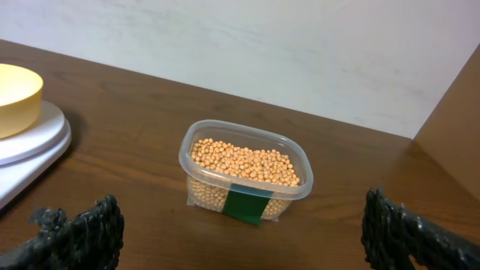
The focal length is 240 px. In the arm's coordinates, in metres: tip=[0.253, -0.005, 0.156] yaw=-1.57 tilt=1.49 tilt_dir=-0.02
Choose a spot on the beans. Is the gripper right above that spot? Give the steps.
Beans: pixel (244, 162)
Spot straight below the gripper: below the image
Offset right in the image ≈ 0.030 m
Offset up in the image ≈ 0.184 m
Image right, in the arm's axes = (cos(yaw), sin(yaw)) = (cos(-1.57), sin(-1.57)) = (0.001, -1.000)
Image up, in the arm's axes = (-sin(yaw), cos(yaw)) = (1.000, 0.001)
Move = offset right * image right + offset up * image up = 0.030 * (0.001, -1.000) + 0.184 * (1.000, 0.001) = (0.184, -0.030) m
Goal = tip + move = (0.253, -0.005) + (0.184, -0.030) = (0.437, -0.035) m
Length of the move = sqrt(0.184^2 + (-0.030)^2) = 0.186 m
Lined up (within 0.02 m)? 0.186 >= 0.02, so no
